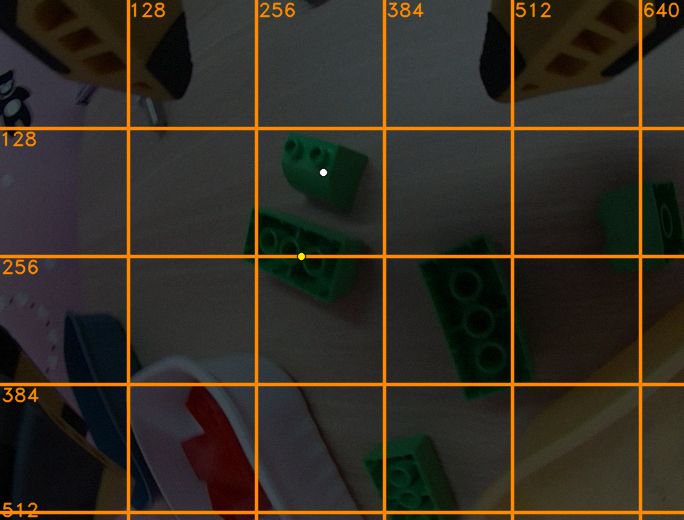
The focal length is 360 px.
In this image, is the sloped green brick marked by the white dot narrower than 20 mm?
No.

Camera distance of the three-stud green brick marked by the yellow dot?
181 mm.

